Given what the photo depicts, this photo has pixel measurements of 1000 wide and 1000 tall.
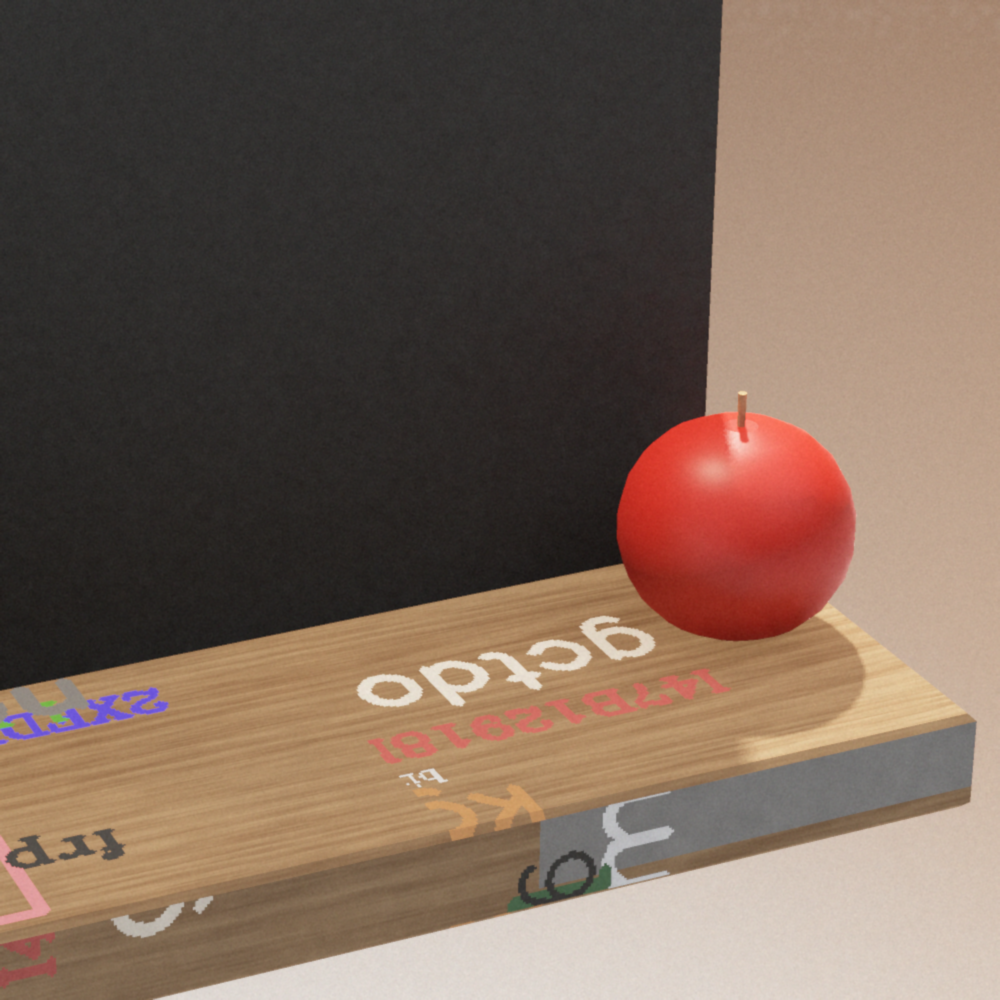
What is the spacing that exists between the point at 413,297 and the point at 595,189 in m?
0.06

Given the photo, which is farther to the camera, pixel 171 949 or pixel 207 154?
pixel 207 154

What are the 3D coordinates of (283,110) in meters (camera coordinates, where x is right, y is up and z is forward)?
(-0.059, 0.106, 0.933)

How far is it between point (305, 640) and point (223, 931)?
0.460ft

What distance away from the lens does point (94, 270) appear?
3.037 feet

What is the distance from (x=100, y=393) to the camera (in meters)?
0.94

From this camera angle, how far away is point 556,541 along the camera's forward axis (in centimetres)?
102.9

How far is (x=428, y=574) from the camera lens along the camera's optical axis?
101.3 centimetres

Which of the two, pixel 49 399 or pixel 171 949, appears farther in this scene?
pixel 49 399

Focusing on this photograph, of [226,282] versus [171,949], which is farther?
[226,282]

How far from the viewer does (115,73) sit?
0.91m

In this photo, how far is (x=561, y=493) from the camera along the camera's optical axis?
3.358ft

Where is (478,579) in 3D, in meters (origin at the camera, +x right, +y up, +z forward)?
(-0.006, -0.024, 1.022)

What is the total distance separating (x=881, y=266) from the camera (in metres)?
3.01

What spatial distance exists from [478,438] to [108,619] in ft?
0.40

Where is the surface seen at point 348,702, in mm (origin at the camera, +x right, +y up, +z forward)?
(-43, -57, 959)

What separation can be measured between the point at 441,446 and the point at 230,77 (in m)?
0.14

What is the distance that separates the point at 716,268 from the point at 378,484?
2033 mm

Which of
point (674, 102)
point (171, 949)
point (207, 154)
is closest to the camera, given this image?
point (171, 949)

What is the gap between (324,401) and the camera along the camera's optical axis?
3.195ft

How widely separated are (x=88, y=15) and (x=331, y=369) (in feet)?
0.43

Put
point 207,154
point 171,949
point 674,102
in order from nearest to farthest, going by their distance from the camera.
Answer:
point 171,949, point 207,154, point 674,102

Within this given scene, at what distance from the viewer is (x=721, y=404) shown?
8.935 feet
